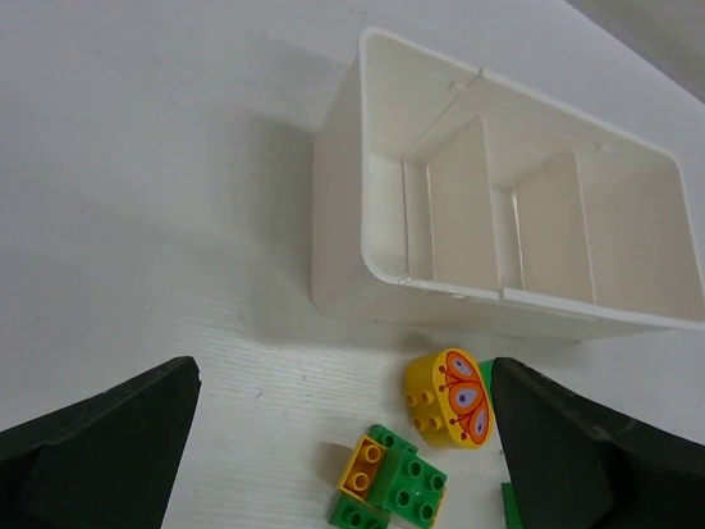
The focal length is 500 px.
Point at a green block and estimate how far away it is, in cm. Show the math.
Position in the image: (408, 486)
Opposite edges: (377, 471), (439, 502)
Apparent size = √((439 - 377)² + (502 - 471)²) = 69 px
Actual size ≈ 3.7 cm
Depth = focal length × actual size / apparent size = 500 × 3.7 / 69 = 26.8 cm
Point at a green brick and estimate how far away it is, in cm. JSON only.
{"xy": [383, 434], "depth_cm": 29.7}
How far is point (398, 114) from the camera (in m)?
0.321
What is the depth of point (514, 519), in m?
0.337
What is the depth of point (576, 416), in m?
0.095
